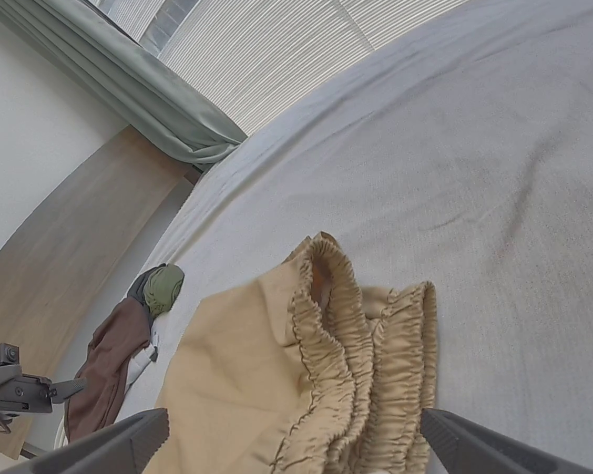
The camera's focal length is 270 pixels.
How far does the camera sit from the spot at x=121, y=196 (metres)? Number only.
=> 1.076
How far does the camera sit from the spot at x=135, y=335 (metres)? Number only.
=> 0.436
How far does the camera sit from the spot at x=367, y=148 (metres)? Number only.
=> 0.351
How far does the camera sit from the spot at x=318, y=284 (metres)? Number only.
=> 0.153
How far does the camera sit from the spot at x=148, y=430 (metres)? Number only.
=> 0.068
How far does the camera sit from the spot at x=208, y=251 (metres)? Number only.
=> 0.517
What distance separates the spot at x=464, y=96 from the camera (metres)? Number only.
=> 0.279
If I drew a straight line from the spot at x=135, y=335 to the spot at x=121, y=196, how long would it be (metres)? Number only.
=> 0.872
